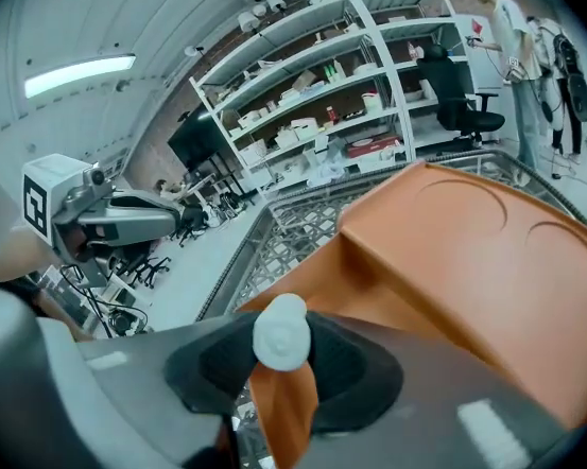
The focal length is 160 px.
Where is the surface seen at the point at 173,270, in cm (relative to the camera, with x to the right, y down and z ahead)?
(-190.4, 57.9, 213.6)

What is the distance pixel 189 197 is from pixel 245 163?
185.9cm

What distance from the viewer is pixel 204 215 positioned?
258.6cm

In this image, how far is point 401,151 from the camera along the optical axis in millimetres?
1535

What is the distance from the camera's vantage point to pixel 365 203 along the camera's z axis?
0.476ft

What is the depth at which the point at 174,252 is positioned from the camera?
8.708 ft

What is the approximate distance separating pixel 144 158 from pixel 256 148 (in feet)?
10.962

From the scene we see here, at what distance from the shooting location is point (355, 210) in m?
0.145

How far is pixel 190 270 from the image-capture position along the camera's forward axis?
1924 mm

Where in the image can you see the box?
(454, 247)

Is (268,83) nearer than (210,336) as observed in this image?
No

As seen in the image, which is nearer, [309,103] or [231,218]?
[309,103]

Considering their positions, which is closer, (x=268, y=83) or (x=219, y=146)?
(x=268, y=83)

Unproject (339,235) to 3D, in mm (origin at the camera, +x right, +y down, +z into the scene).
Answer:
(44, 1, 151)

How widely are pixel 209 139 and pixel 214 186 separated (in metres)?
0.999

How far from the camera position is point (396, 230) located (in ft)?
0.390

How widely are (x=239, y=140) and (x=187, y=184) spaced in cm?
158.6

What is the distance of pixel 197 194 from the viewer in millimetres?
2569
